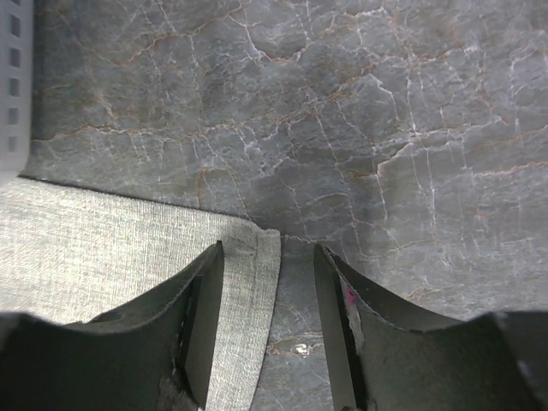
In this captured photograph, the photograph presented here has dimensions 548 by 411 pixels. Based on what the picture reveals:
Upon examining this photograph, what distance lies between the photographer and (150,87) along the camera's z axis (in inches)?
5.60

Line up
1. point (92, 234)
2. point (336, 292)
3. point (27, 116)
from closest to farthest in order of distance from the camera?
point (336, 292), point (27, 116), point (92, 234)

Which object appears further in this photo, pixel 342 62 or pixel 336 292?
pixel 342 62

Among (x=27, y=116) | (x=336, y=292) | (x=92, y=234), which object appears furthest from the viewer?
(x=92, y=234)

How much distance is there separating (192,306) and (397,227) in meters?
0.099

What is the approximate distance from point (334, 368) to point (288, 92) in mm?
106

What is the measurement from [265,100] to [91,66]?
0.076 meters

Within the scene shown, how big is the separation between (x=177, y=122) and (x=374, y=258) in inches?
4.22

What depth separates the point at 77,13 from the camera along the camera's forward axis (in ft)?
0.451

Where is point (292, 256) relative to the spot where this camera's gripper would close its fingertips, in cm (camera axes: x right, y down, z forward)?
(1.1, 0.2, 0.6)

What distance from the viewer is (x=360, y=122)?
0.142 metres

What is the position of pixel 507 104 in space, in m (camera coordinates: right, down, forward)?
(0.098, -0.042, 0.138)

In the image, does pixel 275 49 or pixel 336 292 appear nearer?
pixel 336 292

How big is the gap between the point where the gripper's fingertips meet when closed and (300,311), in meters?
0.035

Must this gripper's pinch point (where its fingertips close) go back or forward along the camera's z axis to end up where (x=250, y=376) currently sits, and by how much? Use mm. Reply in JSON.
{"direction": "forward", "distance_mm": 19}

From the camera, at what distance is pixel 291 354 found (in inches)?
6.50

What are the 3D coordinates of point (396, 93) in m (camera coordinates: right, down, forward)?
(0.052, -0.047, 0.139)

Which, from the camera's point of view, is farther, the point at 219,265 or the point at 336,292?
the point at 219,265

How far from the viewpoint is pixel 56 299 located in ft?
0.538

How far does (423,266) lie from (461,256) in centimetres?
1.7

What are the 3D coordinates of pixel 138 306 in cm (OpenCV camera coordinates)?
(-3.4, 2.5, 8.3)

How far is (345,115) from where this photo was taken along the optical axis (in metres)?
0.142

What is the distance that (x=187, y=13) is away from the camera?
136 mm

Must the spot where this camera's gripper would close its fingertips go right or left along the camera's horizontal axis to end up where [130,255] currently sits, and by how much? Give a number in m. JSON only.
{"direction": "left", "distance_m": 0.065}

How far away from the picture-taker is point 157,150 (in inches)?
5.81

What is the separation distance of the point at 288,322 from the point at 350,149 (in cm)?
8.7

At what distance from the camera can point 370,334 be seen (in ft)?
0.220
